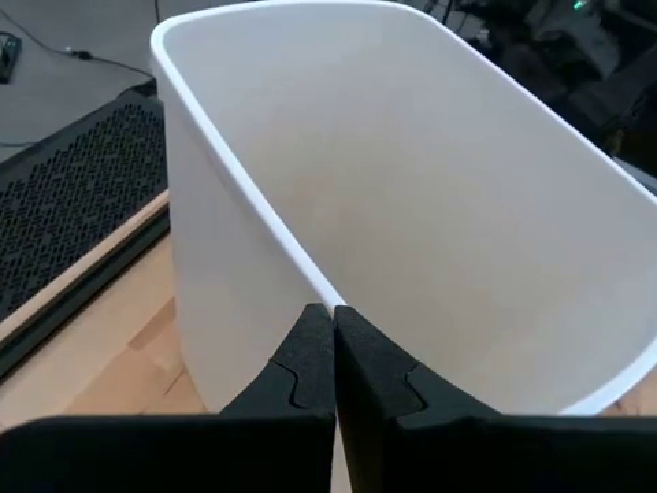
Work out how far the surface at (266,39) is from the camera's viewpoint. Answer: Approximately 23 cm
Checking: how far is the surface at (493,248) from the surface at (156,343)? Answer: Approximately 30 cm
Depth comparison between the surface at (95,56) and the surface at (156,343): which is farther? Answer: The surface at (95,56)
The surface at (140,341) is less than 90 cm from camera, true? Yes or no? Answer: Yes
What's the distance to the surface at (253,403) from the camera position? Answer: Approximately 6 cm
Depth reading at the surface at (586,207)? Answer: Approximately 21 cm
